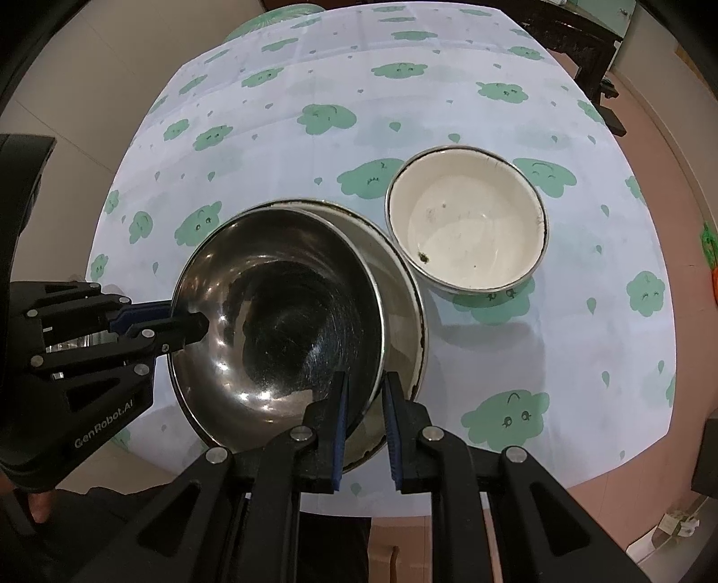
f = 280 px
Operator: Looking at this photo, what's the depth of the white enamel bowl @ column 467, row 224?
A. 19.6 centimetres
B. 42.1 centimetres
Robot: A.
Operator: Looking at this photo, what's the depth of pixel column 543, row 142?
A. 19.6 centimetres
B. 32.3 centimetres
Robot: A.
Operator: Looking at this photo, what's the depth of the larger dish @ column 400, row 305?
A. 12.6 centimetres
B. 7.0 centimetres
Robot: A.
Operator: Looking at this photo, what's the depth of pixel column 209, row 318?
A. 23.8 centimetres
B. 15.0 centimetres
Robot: B.
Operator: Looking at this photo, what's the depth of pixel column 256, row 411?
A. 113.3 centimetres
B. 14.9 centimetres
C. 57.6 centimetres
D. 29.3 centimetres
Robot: B.
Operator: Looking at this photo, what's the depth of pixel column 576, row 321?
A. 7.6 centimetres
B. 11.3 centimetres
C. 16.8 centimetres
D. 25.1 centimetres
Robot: C.
